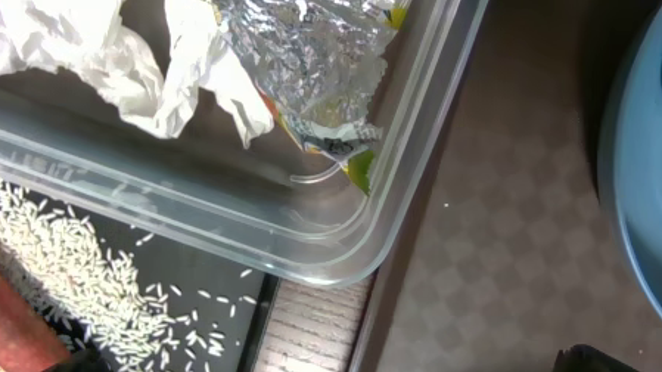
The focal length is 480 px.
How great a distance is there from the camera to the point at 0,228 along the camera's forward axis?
0.764 ft

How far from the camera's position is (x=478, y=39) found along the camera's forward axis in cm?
21.7

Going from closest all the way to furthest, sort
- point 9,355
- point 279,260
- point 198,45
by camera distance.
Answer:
1. point 279,260
2. point 198,45
3. point 9,355

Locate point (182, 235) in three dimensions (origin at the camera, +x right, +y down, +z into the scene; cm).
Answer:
(-4.2, 1.4, 13.5)

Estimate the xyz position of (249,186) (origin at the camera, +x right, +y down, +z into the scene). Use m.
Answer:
(-0.038, 0.000, 0.227)

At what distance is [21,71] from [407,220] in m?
0.19

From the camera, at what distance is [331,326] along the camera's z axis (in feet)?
0.76

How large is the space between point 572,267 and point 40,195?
0.26m

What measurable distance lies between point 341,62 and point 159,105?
0.08 metres

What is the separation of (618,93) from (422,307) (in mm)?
123

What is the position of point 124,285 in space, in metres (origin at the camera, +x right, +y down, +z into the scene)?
(-0.102, 0.049, 0.233)

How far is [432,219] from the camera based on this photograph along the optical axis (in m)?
0.23

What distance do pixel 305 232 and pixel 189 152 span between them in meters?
0.10

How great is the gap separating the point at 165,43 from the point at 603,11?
7.70 inches

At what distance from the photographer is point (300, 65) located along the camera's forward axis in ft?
0.50

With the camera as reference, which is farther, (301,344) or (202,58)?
(301,344)

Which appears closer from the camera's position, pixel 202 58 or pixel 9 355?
pixel 202 58

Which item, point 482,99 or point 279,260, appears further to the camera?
point 482,99

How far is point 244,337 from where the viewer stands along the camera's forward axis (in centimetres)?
23.3

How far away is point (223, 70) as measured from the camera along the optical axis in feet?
0.65

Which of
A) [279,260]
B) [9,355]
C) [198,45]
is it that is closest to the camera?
[279,260]

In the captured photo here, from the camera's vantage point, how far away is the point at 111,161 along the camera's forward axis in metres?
0.22

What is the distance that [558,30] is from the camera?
21.6 centimetres
